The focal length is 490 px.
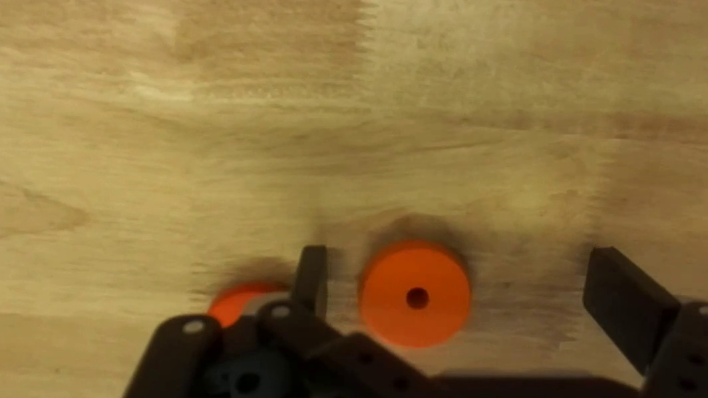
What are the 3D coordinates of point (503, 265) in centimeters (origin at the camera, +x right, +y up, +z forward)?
(5.0, -2.3, 16.3)

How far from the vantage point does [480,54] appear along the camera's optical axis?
14.7 centimetres

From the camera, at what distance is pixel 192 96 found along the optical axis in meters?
0.150

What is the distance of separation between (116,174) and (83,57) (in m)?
0.036

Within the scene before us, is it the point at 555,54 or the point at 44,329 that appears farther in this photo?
the point at 44,329

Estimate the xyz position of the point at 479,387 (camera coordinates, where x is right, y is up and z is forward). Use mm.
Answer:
(24, -36, 91)

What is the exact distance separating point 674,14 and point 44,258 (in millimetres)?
211

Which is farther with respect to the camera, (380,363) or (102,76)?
(102,76)

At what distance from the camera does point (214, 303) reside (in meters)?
0.160

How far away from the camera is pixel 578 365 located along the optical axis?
172 millimetres

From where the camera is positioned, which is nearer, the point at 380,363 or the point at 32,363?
the point at 380,363

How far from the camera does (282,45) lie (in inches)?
5.78

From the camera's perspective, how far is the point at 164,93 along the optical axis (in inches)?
5.91

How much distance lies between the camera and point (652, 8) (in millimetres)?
144

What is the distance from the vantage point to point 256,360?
0.364 ft

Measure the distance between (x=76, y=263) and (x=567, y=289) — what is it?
16.5cm

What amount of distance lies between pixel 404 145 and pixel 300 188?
0.117 feet
